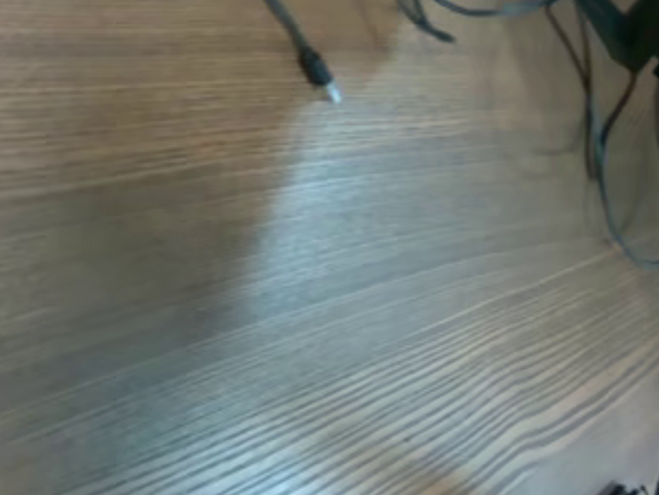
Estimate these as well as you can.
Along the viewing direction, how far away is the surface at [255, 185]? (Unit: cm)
34.8 cm
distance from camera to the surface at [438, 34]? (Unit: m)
0.439 m
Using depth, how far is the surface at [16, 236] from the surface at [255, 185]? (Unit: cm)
11.7 cm
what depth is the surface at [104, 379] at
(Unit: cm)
29.9 cm
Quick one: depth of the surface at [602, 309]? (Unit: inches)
24.6 in
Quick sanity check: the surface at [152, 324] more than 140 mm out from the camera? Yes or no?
yes
